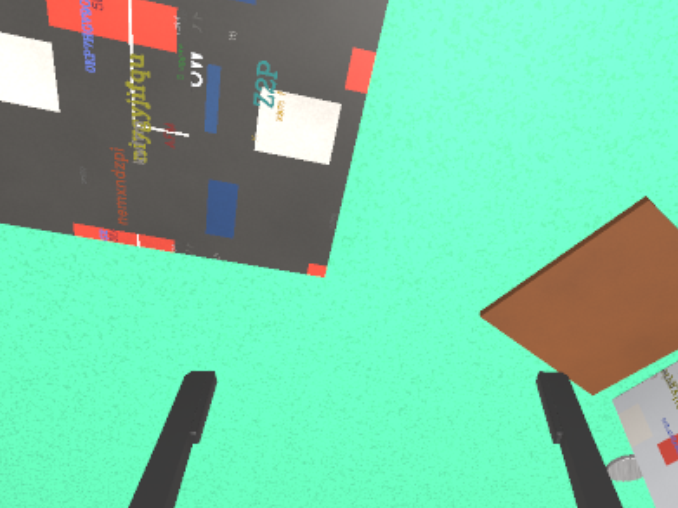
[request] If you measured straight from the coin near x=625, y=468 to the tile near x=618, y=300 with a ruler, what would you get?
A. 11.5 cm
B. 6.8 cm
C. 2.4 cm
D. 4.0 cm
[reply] A.
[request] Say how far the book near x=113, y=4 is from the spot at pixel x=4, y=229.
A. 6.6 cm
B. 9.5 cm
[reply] B.
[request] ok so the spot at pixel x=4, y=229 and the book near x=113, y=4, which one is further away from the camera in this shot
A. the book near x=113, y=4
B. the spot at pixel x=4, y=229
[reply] B.
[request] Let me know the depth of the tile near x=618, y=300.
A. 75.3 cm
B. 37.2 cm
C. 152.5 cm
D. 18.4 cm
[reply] D.
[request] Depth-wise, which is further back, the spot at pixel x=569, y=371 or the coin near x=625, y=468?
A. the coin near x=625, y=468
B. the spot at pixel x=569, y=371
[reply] A.
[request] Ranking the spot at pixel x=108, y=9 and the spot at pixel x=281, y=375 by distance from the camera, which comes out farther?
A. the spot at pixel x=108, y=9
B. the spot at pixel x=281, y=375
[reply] B.
